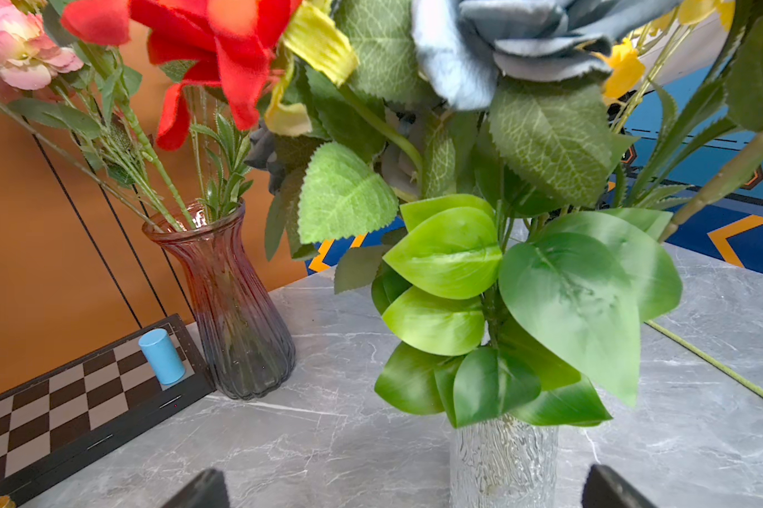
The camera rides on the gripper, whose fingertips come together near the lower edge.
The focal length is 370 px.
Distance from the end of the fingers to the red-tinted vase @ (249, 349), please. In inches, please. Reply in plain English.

From the end effector fingertips to the red-tinted vase @ (249, 349) it is 15.5 in.

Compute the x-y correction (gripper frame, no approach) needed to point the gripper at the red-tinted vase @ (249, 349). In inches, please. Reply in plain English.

In the gripper frame, pointing the fingers straight at the red-tinted vase @ (249, 349) calls for a shift of 7.3 in to the left and 7.3 in down.

